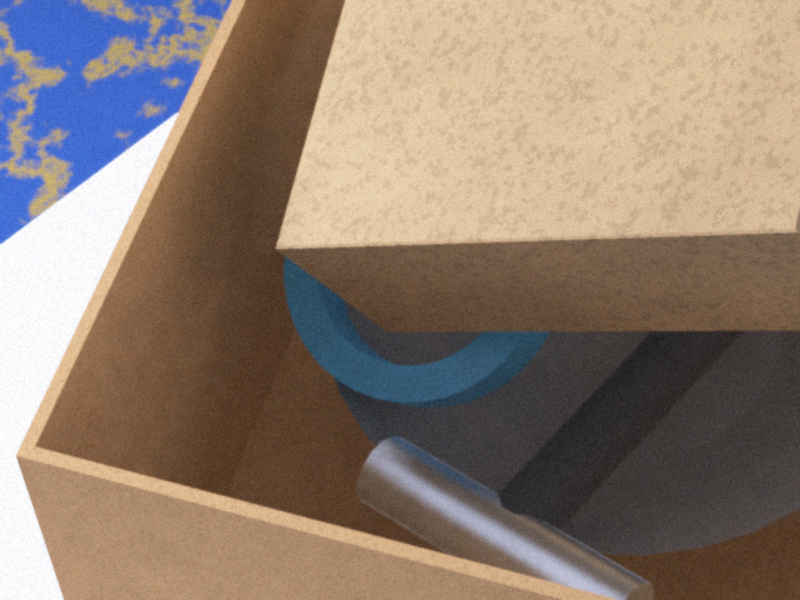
point (221, 0) distance to camera (mm): 2280
point (558, 119) distance to camera (mm): 702
point (113, 141) distance to camera (mm): 2178
